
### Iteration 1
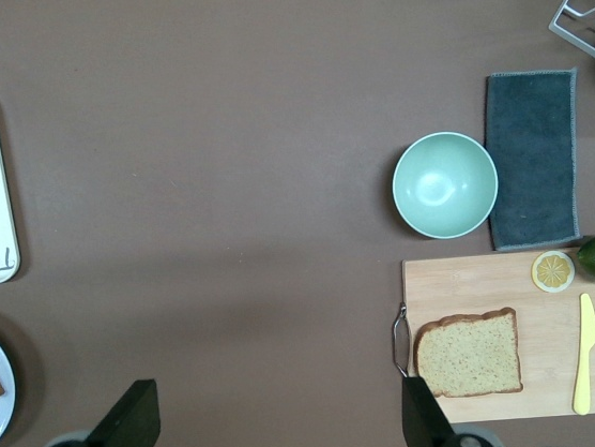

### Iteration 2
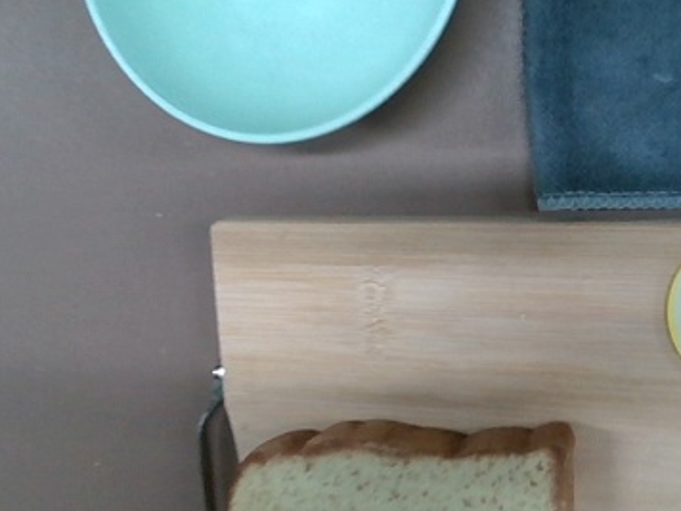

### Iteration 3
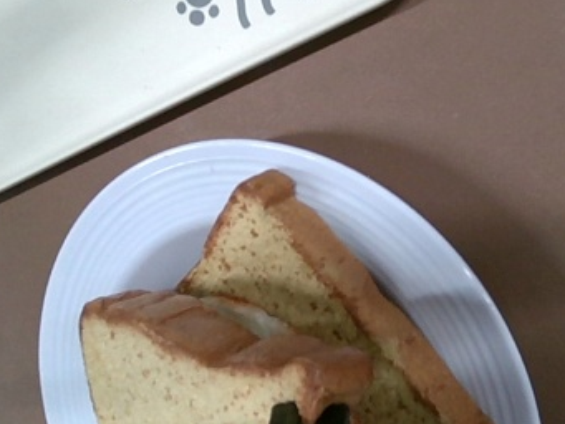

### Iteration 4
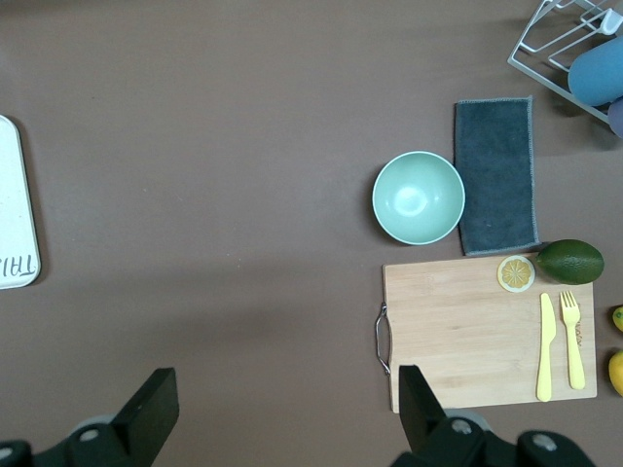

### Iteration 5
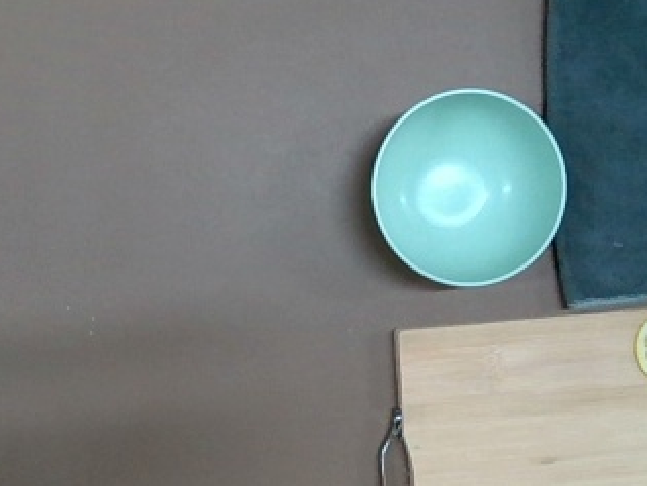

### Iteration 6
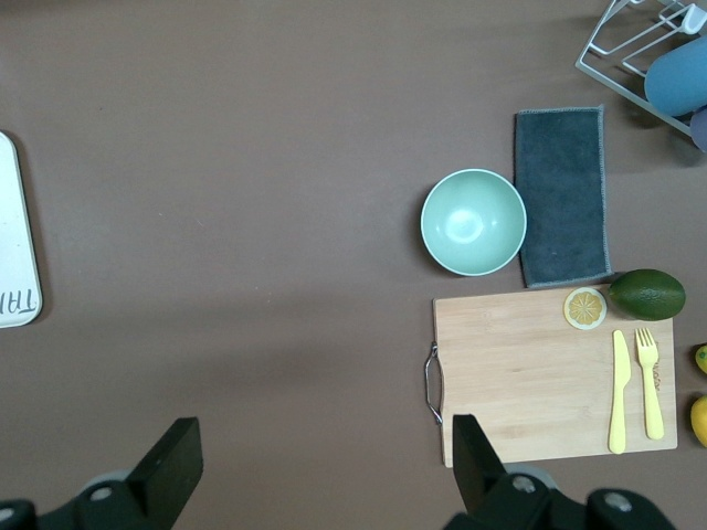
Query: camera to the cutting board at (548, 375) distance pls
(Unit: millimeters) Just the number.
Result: 583
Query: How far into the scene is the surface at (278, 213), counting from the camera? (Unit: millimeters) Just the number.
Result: 578
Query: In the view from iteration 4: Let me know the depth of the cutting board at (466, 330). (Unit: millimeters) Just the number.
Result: 585
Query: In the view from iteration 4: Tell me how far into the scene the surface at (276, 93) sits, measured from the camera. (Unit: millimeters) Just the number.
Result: 577
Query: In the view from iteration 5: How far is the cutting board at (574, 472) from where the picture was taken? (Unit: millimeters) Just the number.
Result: 597
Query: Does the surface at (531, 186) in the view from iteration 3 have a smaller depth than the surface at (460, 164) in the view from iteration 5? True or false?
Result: True
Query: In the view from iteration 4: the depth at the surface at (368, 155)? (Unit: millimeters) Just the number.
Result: 584
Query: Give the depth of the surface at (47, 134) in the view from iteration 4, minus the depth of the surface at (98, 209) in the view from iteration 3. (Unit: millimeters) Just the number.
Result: 304
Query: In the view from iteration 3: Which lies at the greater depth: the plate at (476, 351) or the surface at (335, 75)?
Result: surface at (335, 75)
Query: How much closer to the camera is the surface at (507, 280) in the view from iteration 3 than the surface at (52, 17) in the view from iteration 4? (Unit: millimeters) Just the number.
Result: 345
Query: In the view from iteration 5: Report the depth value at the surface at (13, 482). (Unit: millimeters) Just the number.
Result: 563
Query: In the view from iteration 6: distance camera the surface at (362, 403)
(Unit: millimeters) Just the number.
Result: 592
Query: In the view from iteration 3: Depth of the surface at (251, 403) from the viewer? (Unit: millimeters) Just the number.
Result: 161
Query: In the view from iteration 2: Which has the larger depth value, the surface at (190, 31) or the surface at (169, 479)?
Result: surface at (169, 479)
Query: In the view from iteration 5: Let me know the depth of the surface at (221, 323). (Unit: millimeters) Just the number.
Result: 580
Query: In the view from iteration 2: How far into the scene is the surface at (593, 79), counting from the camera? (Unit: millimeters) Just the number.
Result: 253
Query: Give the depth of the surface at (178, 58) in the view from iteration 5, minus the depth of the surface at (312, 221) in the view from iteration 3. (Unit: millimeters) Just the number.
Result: 362
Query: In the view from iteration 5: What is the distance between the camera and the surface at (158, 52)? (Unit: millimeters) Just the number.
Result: 572
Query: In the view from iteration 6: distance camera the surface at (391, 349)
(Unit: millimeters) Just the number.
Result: 590
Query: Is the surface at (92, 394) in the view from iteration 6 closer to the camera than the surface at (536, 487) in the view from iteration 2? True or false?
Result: False
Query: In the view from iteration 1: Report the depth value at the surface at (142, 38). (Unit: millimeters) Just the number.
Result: 565
